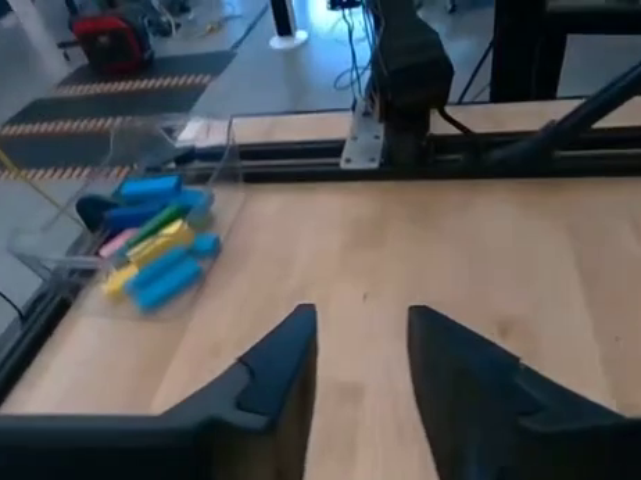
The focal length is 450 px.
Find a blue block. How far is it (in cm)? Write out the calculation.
Pixel: (151, 297)
Opposite edges: (137, 306), (198, 265)
Size in the image = √((198 − 137)² + (306 − 265)²) = 73 px
Real size ≈ 7.6 cm
Depth = focal length × real size ÷ size in the image = 450 × 7.6 ÷ 73 = 46.8 cm
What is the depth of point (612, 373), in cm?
34.7
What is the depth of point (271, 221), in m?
0.551
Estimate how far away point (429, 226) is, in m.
0.497
